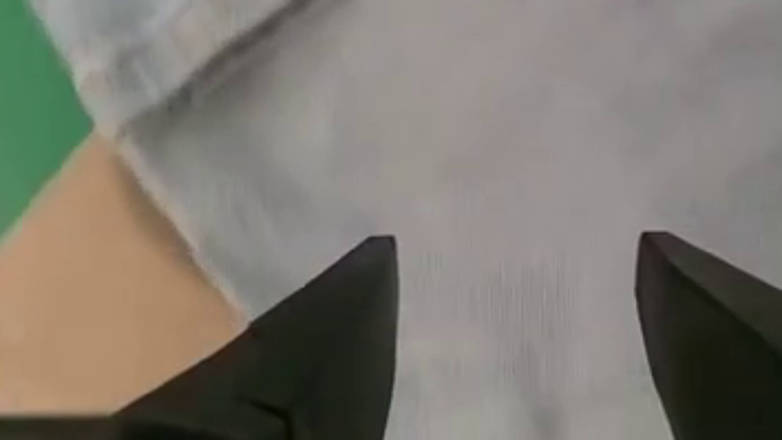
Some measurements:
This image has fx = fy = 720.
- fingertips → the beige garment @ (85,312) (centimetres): 14
